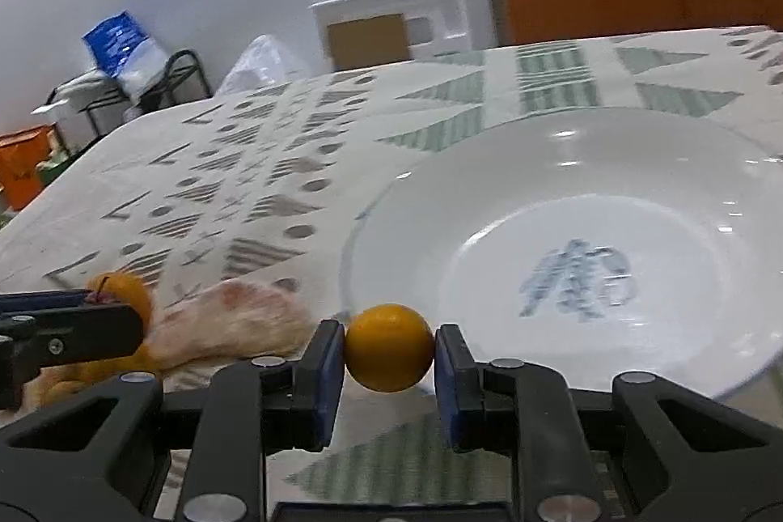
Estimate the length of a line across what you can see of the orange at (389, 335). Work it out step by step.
Real size ≈ 2.0 cm
Edges: (389, 304), (389, 392)
Size in the image = 392 − 304 = 88 px
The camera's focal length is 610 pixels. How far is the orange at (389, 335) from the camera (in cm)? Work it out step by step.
Depth = focal length × real size ÷ size in the image = 610 × 2.0 ÷ 88 = 13.9 cm
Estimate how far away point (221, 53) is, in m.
1.95
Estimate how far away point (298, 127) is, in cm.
49.8
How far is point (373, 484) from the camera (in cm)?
20.1
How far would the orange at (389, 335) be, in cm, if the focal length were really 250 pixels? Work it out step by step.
Depth = focal length × real size ÷ size in the image = 250 × 2.0 ÷ 88 = 5.7 cm
